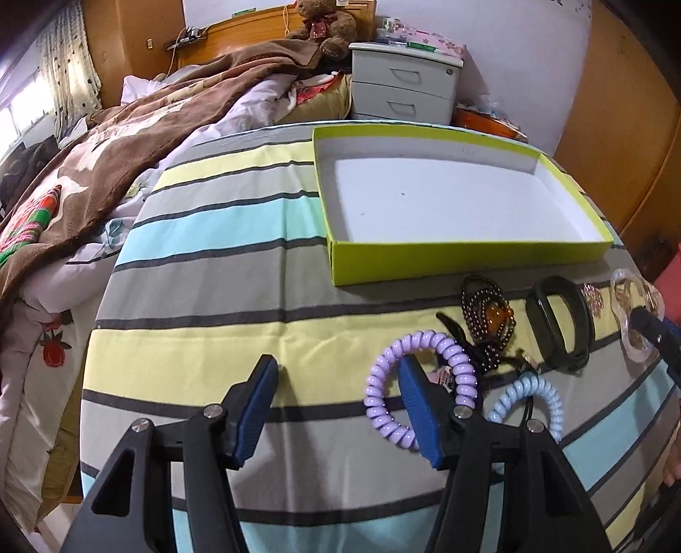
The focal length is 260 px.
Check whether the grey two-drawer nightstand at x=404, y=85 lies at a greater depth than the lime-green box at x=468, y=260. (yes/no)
yes
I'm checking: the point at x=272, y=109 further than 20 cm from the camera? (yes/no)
yes
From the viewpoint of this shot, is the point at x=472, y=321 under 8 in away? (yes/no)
yes
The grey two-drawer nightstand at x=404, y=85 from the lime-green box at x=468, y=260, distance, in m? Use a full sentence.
The distance of the grey two-drawer nightstand at x=404, y=85 from the lime-green box at x=468, y=260 is about 0.916 m.
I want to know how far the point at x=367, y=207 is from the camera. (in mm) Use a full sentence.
The distance from the camera to the point at x=367, y=207 is 180 mm.
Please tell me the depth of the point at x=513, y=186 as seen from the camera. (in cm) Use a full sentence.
The point at x=513, y=186 lies at roughly 21.3 cm from the camera.
